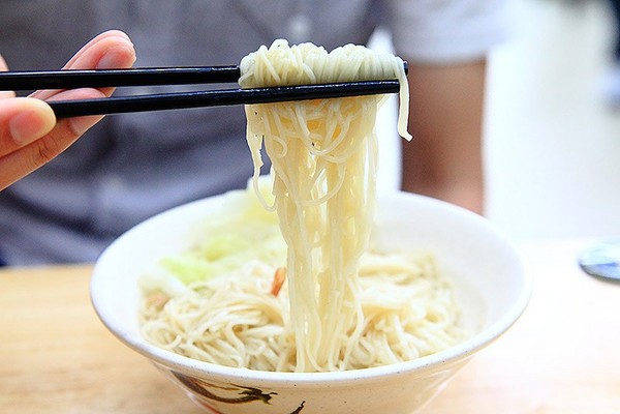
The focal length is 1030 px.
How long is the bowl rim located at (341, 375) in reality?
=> 0.185 metres
